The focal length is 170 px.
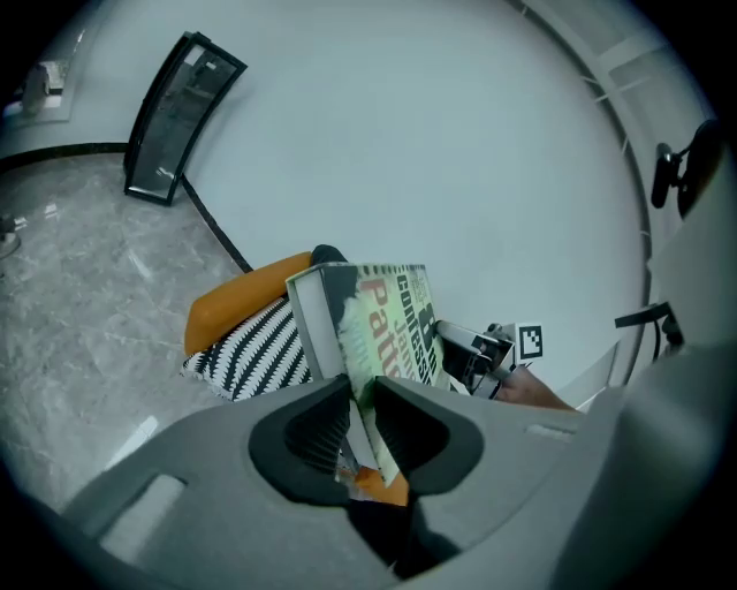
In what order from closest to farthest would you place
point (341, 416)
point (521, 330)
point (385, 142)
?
point (341, 416)
point (521, 330)
point (385, 142)

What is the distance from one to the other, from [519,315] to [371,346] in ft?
3.560

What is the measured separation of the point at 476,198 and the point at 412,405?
33.00 inches

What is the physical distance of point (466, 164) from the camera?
1.863 ft

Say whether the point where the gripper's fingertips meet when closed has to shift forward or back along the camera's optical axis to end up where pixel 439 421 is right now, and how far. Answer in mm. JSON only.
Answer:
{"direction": "back", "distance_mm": 53}

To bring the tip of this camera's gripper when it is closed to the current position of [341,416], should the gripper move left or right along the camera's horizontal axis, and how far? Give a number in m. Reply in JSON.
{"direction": "left", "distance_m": 0.025}

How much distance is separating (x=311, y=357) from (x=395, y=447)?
0.080 m

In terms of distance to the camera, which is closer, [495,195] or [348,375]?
[348,375]

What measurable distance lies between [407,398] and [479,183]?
2.820 ft

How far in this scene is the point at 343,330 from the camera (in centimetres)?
10.6

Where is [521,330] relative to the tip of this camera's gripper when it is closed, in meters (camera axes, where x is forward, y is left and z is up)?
(0.103, -0.226, -0.001)

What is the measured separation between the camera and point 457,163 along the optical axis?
0.573 metres

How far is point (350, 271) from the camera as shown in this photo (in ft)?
0.388

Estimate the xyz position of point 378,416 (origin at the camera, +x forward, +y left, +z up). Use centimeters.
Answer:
(10.3, -0.7, -8.2)

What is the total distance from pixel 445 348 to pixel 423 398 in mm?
263

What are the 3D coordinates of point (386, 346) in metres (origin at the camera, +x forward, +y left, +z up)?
(0.131, -0.014, -0.040)

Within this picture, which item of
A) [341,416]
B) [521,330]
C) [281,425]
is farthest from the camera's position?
[521,330]

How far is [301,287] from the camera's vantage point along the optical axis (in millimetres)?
108

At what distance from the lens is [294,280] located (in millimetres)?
109

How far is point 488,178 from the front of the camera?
571 mm

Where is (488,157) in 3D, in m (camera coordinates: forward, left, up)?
(0.536, -0.513, 0.586)

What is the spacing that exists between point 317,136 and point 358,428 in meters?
0.889

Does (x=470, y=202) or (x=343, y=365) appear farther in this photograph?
(x=470, y=202)

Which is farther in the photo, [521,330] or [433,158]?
[433,158]

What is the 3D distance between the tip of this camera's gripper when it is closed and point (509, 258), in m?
0.914

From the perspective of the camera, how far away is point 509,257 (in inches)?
27.10

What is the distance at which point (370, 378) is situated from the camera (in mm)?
112
